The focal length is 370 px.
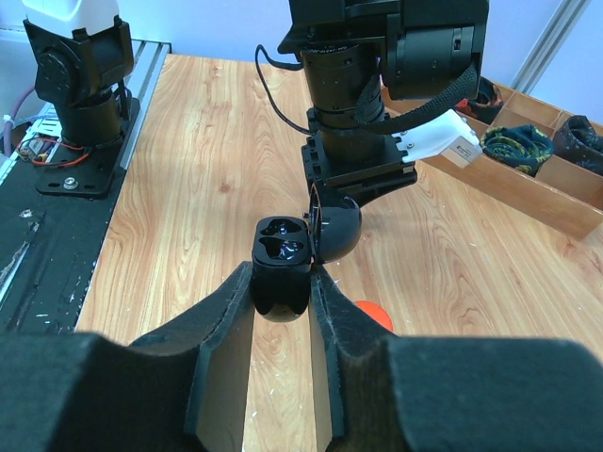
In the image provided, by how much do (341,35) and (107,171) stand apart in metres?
0.306

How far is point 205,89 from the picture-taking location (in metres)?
0.585

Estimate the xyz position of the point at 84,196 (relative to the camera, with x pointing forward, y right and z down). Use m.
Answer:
(0.390, -0.230, -0.029)

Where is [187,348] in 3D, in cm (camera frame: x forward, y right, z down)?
(6.3, -1.9, 2.2)

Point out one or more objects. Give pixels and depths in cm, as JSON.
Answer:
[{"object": "charging case", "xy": [284, 283], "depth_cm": 12.2}]

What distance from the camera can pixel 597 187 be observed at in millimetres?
499

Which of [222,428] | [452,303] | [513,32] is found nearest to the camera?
[222,428]

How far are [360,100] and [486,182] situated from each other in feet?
1.028

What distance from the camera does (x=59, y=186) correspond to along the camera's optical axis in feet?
1.273

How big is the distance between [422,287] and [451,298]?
31 mm

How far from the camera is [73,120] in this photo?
1.304 feet

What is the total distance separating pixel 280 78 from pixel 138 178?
1.107 ft

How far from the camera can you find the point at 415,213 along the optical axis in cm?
46.0

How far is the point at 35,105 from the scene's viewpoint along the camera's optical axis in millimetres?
487

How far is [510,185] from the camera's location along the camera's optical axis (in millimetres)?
483

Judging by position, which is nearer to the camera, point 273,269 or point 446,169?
point 273,269

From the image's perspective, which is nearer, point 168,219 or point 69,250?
point 69,250

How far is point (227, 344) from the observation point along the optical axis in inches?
3.30
